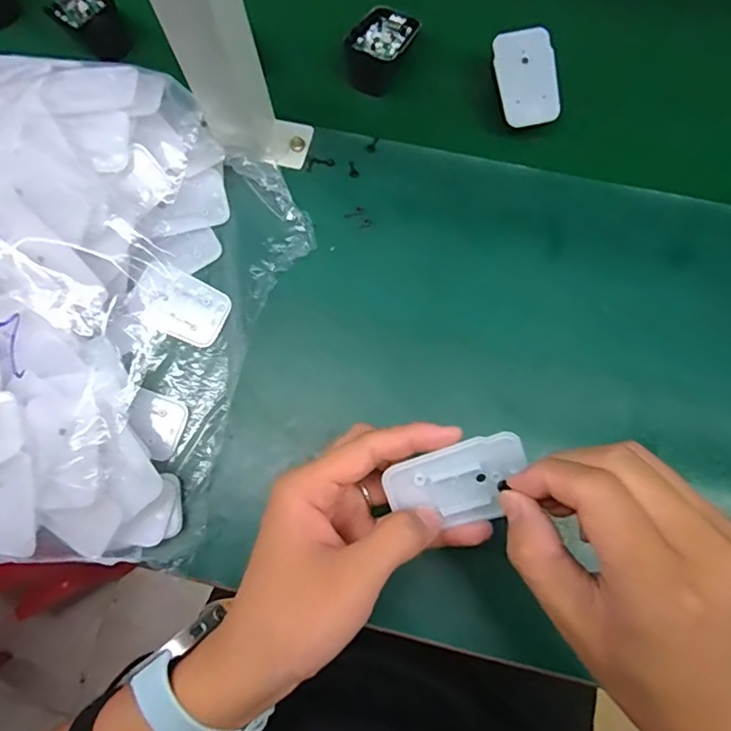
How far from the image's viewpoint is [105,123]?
1.207 feet

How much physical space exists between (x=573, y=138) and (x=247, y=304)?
0.54 meters

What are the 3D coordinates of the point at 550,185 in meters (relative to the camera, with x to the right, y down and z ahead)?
(0.138, -0.134, 0.398)

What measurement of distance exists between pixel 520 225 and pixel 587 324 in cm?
8.7

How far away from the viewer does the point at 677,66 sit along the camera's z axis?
26.13 inches

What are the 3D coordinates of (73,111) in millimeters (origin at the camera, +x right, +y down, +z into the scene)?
(-201, -175, 368)

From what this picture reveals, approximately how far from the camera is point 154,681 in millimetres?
250

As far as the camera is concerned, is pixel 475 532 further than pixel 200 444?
No

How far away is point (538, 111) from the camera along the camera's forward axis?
0.41 metres

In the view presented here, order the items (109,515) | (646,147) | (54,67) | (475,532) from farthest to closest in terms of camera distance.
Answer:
(646,147) → (54,67) → (109,515) → (475,532)

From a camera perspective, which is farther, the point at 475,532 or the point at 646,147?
the point at 646,147

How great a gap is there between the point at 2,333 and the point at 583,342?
0.38 metres

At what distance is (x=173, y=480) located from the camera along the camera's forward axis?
1.174 ft

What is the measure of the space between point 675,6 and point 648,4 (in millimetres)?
33

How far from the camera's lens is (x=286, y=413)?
37.9cm

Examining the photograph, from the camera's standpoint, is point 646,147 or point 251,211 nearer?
point 251,211

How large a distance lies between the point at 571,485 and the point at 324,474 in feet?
0.36

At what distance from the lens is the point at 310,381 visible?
38.4 cm

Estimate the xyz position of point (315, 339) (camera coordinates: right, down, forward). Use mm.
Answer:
(-36, -19, 384)

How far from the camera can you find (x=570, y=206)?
0.40m

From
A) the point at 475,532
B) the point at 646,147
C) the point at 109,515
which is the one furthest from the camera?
the point at 646,147

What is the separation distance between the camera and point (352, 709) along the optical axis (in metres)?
0.39

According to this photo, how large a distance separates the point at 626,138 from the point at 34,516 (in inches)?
30.18
